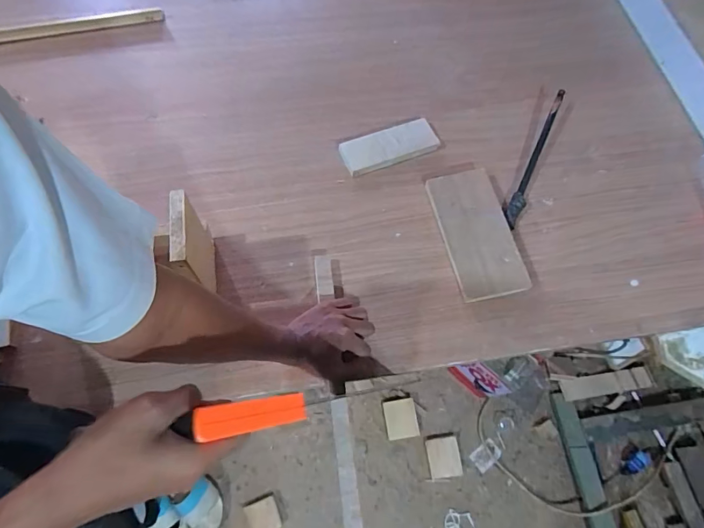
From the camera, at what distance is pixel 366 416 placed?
1.264m

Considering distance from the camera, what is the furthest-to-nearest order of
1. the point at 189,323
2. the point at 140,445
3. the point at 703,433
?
the point at 703,433 → the point at 189,323 → the point at 140,445

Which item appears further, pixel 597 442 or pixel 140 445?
pixel 597 442

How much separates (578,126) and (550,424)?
884mm

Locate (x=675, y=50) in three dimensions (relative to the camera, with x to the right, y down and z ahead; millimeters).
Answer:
(601, -398, 850)

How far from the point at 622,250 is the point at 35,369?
879mm

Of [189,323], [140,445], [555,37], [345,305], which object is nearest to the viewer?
[140,445]

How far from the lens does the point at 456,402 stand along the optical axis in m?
1.307

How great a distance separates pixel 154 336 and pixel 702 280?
77.8cm

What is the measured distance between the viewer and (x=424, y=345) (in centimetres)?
61.4

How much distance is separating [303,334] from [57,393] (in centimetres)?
33.7

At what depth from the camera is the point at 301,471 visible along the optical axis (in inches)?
47.16

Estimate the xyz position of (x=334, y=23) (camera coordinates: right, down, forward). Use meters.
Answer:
(-0.037, -0.462, 0.820)

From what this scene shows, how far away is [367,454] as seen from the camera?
122.3 cm

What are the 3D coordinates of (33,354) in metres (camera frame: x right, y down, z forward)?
(-0.438, 0.124, 0.550)

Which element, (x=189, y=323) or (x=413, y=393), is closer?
(x=189, y=323)

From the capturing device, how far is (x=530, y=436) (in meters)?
1.282

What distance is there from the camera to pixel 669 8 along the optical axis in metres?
0.888

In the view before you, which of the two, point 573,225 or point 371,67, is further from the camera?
point 371,67

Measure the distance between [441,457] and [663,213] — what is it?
0.849 metres

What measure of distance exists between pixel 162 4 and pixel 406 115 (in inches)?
20.56

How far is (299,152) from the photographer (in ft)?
2.359

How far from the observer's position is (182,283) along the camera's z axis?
33.7cm
